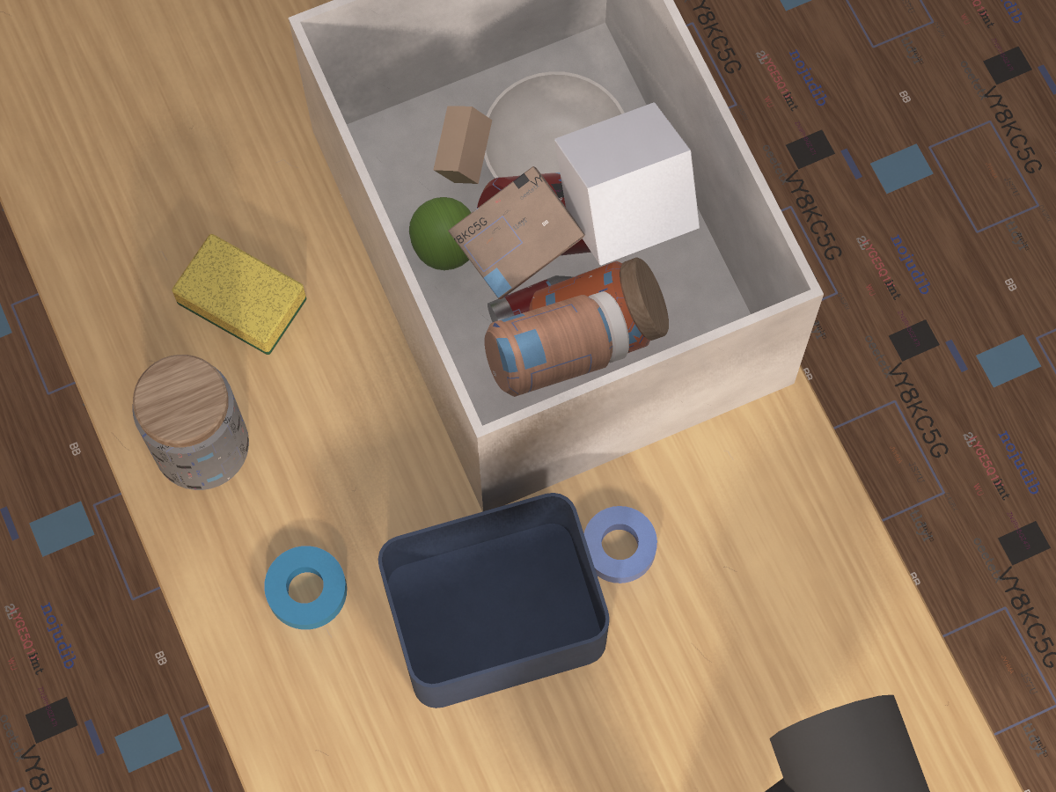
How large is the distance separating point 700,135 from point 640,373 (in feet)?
0.870

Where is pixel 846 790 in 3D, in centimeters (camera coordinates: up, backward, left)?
(-23.0, -132.5, -18.5)

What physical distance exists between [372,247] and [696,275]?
0.968ft

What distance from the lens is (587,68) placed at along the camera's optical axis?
6.935ft

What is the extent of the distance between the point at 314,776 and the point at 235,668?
0.380 feet

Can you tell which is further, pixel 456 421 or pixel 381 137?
pixel 381 137

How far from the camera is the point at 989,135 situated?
10.241 feet

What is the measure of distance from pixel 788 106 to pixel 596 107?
111.1cm

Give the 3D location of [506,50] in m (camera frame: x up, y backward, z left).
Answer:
(0.319, -2.096, 0.020)

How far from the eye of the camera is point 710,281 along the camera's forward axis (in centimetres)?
204.6

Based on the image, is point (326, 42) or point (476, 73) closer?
point (326, 42)

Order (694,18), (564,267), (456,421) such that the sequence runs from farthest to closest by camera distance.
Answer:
(694,18)
(564,267)
(456,421)

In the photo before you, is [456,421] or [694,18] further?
[694,18]

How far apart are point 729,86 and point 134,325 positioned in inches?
52.26

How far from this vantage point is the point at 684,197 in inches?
73.00

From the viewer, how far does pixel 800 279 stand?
1829 mm

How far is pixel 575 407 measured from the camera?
5.930ft

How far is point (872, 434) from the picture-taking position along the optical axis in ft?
9.792

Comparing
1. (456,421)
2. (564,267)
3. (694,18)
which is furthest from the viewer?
(694,18)

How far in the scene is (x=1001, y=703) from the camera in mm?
2870

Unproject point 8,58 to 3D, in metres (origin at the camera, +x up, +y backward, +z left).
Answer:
(0.315, -2.123, 0.485)

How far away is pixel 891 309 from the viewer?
304.0 cm

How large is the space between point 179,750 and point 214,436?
42.19 inches
